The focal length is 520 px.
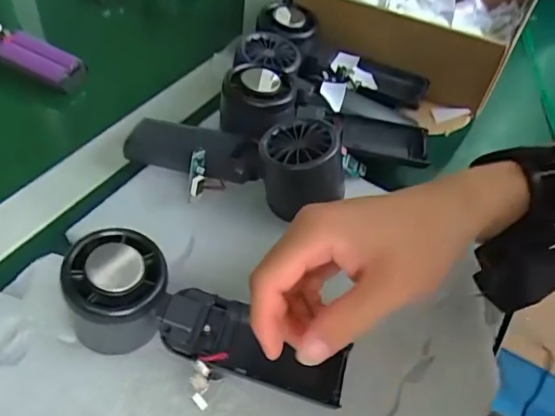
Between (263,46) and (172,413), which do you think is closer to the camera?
(172,413)

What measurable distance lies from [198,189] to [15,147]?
0.261 m

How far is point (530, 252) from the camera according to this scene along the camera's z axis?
1.036ft

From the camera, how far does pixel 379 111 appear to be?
1.527 feet

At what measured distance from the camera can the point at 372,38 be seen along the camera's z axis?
0.491 meters

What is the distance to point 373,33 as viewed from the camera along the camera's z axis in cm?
48.3

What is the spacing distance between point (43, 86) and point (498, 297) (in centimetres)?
40.7

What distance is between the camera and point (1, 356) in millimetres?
285

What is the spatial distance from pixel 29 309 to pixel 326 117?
265 millimetres

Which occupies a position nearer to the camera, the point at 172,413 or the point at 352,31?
the point at 172,413

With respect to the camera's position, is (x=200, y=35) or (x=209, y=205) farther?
(x=200, y=35)

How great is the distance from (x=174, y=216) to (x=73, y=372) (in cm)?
12.8

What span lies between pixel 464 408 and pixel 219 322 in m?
0.146

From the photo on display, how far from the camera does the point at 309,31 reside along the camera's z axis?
18.31 inches

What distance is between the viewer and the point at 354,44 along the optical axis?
510 millimetres

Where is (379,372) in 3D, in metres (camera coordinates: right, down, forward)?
(0.060, 0.097, 0.306)

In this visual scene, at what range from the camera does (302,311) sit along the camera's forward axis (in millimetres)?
290

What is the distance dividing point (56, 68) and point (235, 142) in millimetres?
201

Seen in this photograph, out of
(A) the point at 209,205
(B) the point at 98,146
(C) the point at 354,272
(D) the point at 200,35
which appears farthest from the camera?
(D) the point at 200,35

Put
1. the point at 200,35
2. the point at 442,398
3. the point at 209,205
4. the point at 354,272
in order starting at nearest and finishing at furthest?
1. the point at 354,272
2. the point at 442,398
3. the point at 209,205
4. the point at 200,35

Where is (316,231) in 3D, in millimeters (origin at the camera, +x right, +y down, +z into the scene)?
(19, 12, 253)

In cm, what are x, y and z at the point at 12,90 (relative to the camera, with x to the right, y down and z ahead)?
(-24.8, -11.0, 47.6)

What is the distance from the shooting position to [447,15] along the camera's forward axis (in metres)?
0.539
